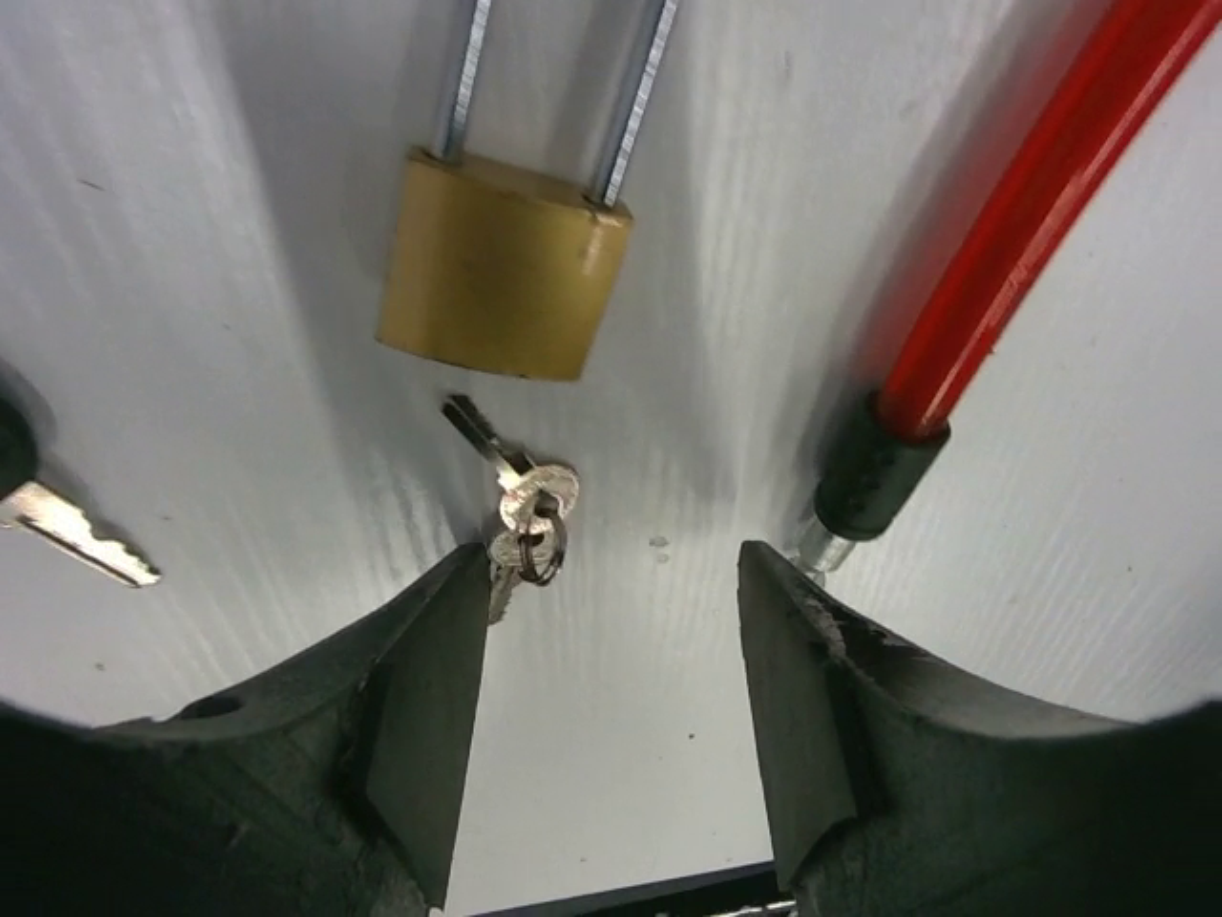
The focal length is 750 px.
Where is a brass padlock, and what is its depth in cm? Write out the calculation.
Location: (506, 256)
Edge pixels: (413, 151), (617, 193)
Apparent size = √((617 − 413)² + (193 − 151)²) = 208 px
Physical size ≈ 2.7 cm
Distance = focal length × physical size / apparent size = 750 × 2.7 / 208 = 9.7 cm
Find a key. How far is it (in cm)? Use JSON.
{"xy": [31, 507], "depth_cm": 11.9}
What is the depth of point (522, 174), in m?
0.098
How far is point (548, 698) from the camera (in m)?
0.187
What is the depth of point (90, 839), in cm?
4.3
